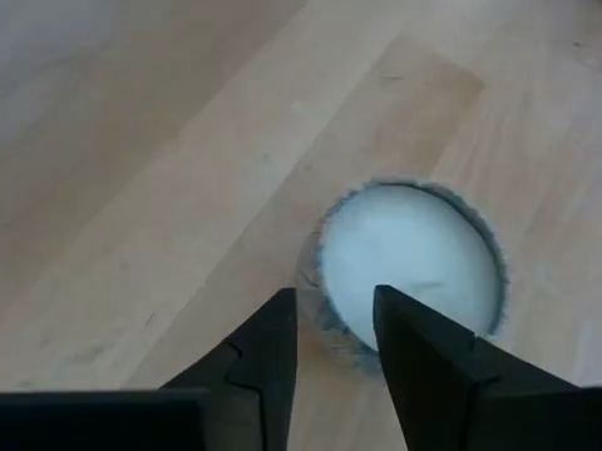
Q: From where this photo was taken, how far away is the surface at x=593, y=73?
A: I'd estimate 0.212 m.
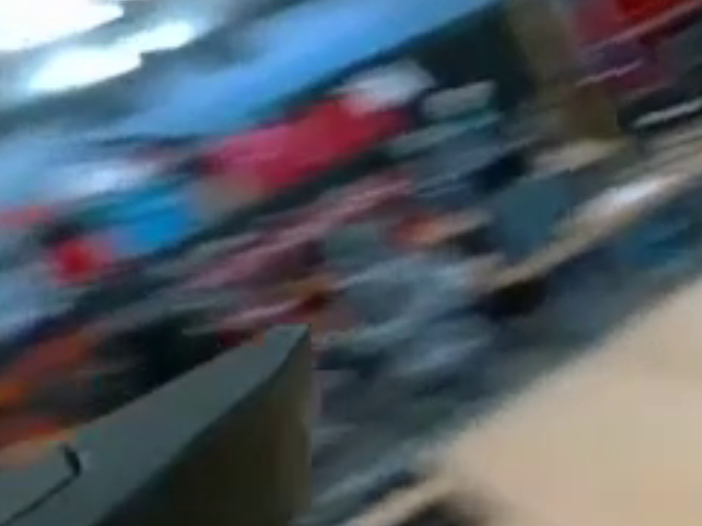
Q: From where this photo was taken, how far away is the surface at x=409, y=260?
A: I'd estimate 2.341 m.
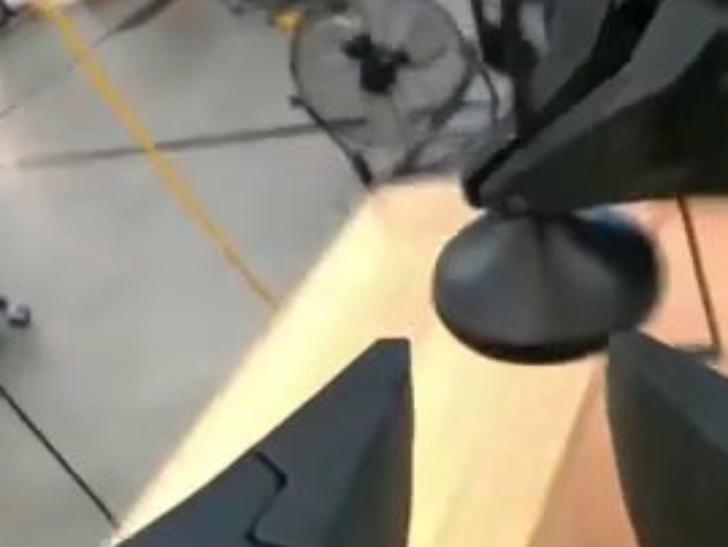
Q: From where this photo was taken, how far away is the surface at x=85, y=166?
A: I'd estimate 4.055 m.
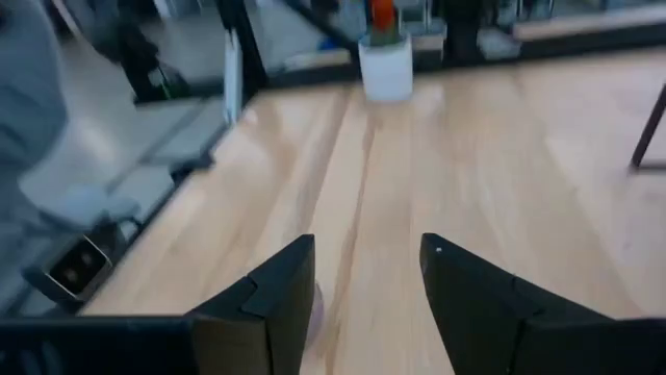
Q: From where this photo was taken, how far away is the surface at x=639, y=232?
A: I'd estimate 0.248 m.
